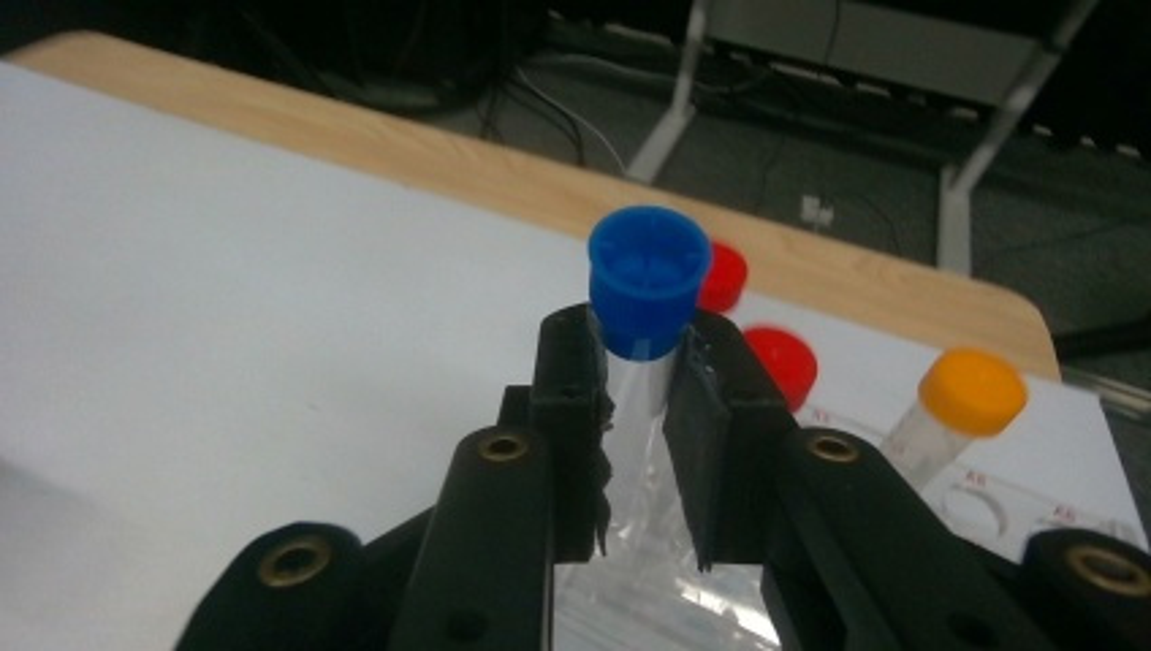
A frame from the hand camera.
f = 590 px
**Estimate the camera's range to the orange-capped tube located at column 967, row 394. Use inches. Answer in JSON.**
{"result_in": 6}

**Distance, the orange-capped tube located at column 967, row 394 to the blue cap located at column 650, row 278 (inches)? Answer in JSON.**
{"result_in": 5}

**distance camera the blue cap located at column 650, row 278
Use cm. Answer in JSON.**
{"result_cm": 7}

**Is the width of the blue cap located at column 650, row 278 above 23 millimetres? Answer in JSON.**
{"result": false}

